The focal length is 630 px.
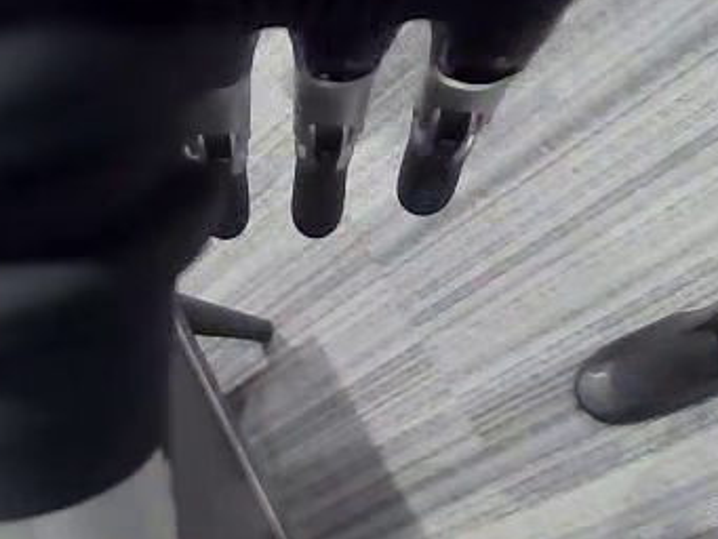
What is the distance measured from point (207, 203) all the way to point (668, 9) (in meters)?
0.656

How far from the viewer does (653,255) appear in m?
0.599

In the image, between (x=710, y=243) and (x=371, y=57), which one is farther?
(x=710, y=243)

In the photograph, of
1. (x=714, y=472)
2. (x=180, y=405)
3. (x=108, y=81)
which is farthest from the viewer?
(x=714, y=472)

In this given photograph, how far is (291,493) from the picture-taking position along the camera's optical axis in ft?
2.156

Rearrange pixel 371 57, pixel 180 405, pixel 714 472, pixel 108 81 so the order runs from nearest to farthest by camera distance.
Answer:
pixel 108 81 → pixel 371 57 → pixel 180 405 → pixel 714 472

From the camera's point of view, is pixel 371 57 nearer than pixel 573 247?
Yes

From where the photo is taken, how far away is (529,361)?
61.3 cm

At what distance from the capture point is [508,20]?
0.097 meters

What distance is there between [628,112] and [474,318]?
0.206 meters

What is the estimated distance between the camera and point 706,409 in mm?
566

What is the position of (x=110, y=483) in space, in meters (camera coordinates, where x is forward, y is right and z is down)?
(0.060, -0.025, 0.021)

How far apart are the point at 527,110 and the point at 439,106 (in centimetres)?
53.8

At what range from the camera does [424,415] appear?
0.631m

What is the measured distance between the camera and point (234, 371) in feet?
2.321

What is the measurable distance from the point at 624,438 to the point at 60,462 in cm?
59.2

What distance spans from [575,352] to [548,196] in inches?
5.52

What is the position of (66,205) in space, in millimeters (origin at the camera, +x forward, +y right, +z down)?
(48, -22, -5)

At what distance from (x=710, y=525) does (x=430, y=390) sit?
240 millimetres

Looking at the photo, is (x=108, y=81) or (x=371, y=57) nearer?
(x=108, y=81)

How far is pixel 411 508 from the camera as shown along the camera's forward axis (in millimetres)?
616

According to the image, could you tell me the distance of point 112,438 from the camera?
0.058 metres

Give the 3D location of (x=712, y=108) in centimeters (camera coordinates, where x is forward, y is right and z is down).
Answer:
(60.6, 27.1, -12.1)
